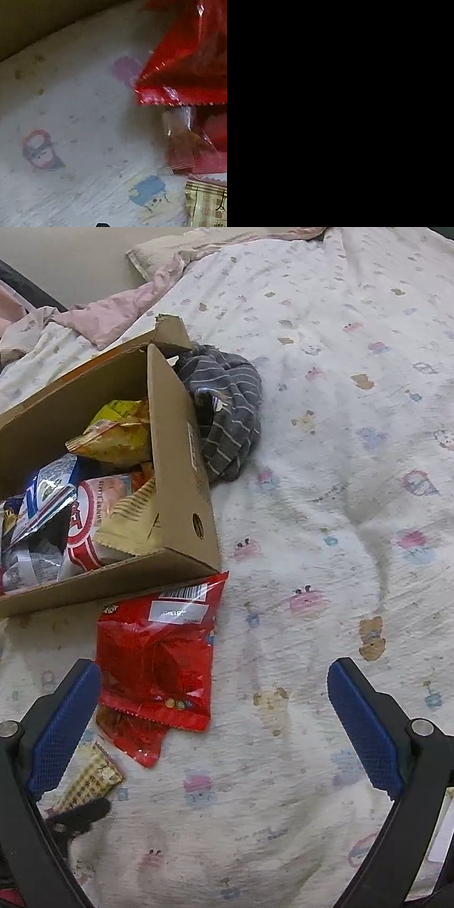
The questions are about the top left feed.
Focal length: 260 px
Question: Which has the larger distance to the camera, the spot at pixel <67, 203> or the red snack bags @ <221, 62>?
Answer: the spot at pixel <67, 203>

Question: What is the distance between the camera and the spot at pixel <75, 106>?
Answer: ~6.0 inches

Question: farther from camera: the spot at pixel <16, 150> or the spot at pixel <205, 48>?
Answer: the spot at pixel <16, 150>

